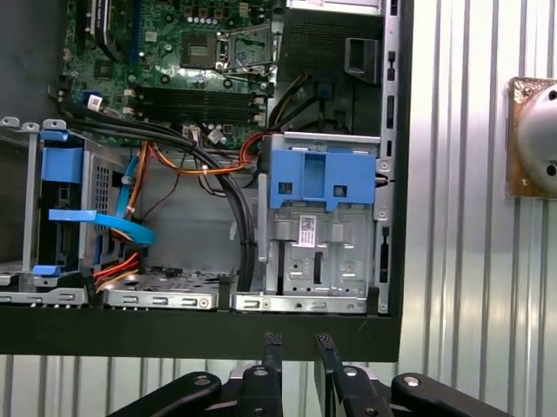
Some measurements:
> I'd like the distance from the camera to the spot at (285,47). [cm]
34.3 centimeters.
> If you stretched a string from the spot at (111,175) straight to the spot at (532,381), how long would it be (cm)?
57.6 centimeters.
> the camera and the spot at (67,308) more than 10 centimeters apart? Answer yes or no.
Yes.
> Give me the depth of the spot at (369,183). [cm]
26.7 centimeters.
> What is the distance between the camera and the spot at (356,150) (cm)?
27.5 centimeters.
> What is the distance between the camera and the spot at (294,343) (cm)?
26.0 centimeters.
